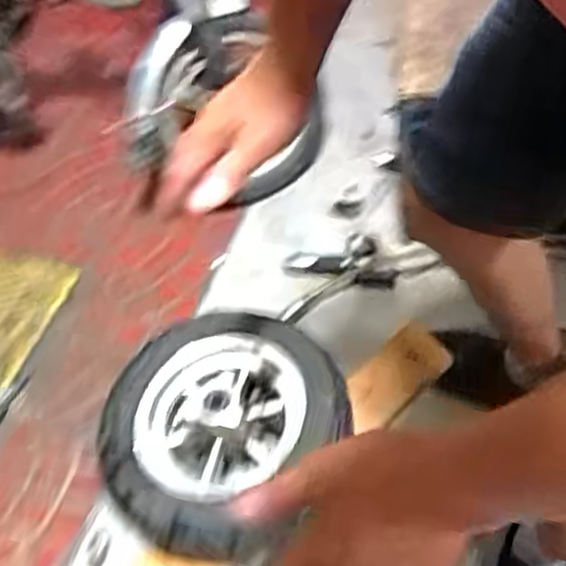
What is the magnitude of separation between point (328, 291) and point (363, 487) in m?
0.849

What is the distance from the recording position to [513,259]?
0.867 m

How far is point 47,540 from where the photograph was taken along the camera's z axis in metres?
1.169

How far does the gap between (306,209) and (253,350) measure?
2.182 feet

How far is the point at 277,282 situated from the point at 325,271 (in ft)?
0.281

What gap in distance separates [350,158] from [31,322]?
0.630 m

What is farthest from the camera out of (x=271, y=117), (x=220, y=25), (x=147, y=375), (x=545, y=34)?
(x=220, y=25)

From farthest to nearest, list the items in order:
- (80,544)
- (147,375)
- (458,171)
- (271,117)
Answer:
(80,544) > (147,375) > (458,171) > (271,117)

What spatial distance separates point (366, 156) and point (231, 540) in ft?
2.935

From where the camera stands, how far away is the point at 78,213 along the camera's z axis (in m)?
1.547

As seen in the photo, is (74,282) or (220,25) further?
(74,282)

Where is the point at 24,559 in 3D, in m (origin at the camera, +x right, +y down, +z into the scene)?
(-0.339, 0.367, 1.153)

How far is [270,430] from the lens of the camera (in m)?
0.872

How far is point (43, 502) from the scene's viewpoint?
1.202 metres

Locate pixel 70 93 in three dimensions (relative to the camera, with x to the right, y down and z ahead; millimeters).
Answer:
(-462, -426, 1765)

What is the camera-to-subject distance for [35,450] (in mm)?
1257

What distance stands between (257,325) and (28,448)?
0.581 m

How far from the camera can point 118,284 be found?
1411 mm

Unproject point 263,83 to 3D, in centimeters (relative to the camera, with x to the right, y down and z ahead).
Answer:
(-1.4, -15.2, 58.1)

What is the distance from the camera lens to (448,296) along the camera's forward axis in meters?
1.321

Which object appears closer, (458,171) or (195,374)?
(458,171)

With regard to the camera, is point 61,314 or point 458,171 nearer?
point 458,171

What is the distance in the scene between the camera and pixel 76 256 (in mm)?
1476
